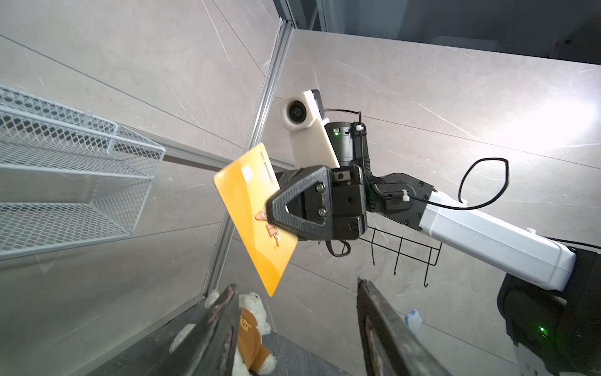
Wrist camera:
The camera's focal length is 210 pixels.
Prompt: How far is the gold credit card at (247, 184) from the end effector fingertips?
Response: approx. 7.0 cm

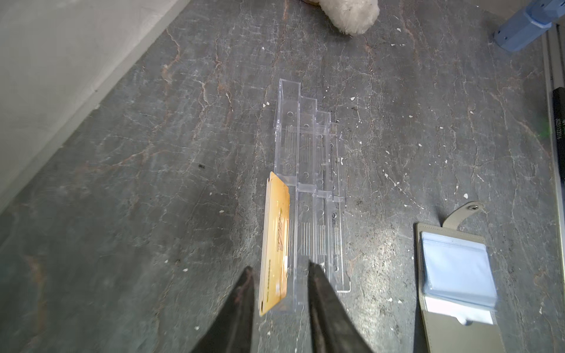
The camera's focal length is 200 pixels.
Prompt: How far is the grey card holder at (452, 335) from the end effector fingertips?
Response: approx. 28.9 cm

